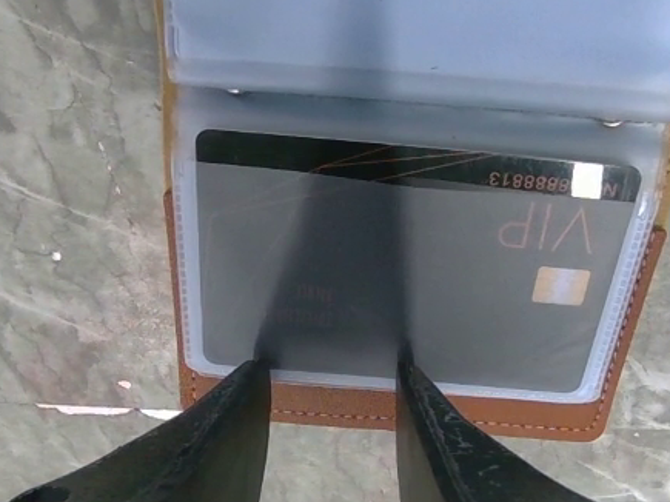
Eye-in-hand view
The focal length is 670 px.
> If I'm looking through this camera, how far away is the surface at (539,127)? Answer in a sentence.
The image puts the surface at (539,127) at a depth of 12.5 centimetres.
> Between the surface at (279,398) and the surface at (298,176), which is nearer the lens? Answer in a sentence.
Checking the surface at (298,176) against the surface at (279,398), the one with less depth is the surface at (298,176).
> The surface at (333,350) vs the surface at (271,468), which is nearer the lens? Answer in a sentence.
Comparing how far the surface at (333,350) and the surface at (271,468) are from the camera, the nearer is the surface at (333,350).
